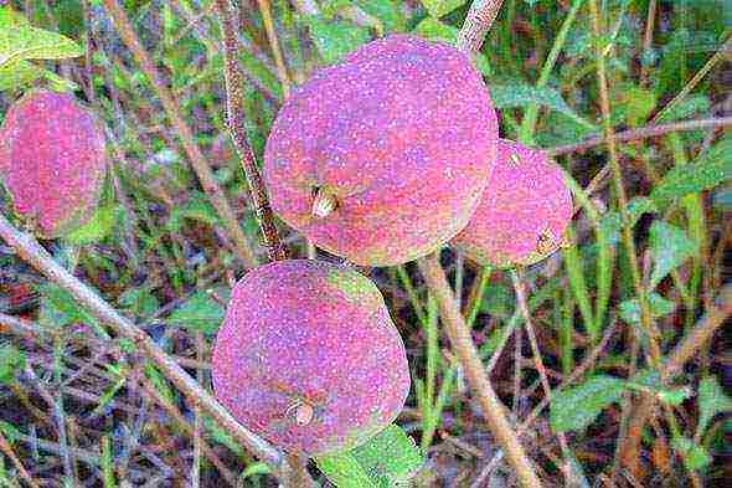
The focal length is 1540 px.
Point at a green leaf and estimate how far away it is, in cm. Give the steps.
Position in the image: (530, 97)
Edge pixels: (490, 87), (596, 128)
Apparent size = √((596 − 490)² + (128 − 87)²) = 114 px
Actual size ≈ 3.9 cm
Distance from the camera = focal length × actual size ÷ apparent size = 1540 × 3.9 ÷ 114 = 52.7 cm
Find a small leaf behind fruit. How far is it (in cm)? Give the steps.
Position in the image: (375, 462)
Edge pixels: (324, 473), (418, 451)
Apparent size = √((418 − 324)² + (473 − 451)²) = 97 px
Actual size ≈ 2.5 cm
Distance from the camera = focal length × actual size ÷ apparent size = 1540 × 2.5 ÷ 97 = 39.7 cm
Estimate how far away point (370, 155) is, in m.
0.314
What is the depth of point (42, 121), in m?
0.442
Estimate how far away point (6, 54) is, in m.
0.372
